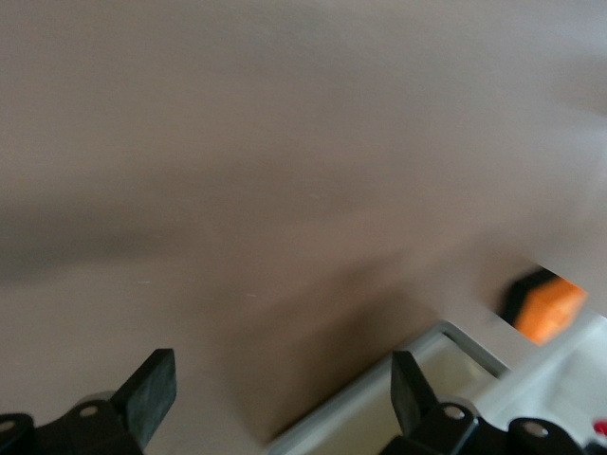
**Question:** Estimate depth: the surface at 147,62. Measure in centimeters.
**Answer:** Roughly 18.9 centimeters from the viewpoint.

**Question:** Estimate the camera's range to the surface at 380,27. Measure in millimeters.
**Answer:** Close to 243 millimeters.

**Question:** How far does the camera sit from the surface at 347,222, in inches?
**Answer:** The surface at 347,222 sits about 12.4 inches away.

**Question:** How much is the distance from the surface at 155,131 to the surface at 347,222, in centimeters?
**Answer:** It's about 17.0 centimeters.

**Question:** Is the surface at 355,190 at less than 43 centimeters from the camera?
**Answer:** Yes

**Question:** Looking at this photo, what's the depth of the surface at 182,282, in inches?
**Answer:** Estimated at 10.4 inches.

